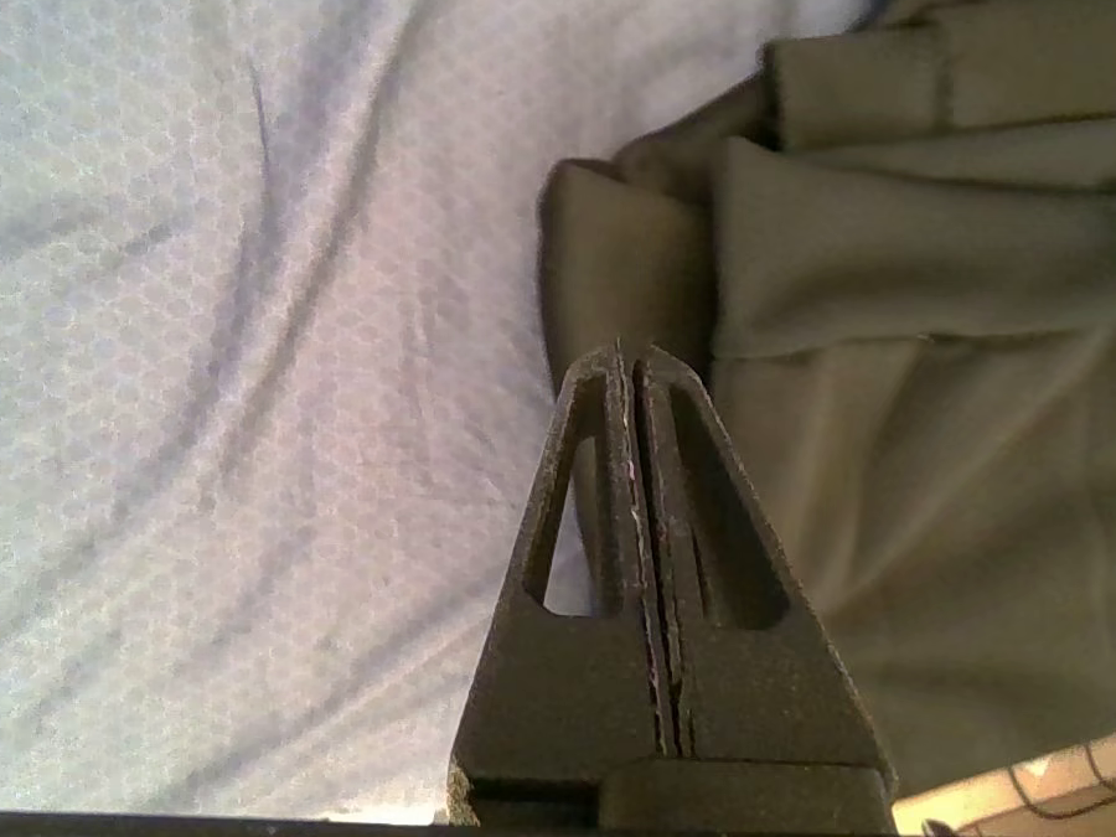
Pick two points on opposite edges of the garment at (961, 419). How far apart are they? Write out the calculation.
Physical size ≈ 30.2 cm
Opposite edges: (936, 8), (983, 770)
Size in the image = √((983 − 936)² + (770 − 8)²) = 763 px
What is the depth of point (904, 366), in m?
0.27
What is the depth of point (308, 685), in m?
0.27
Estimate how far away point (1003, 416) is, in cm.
27.1
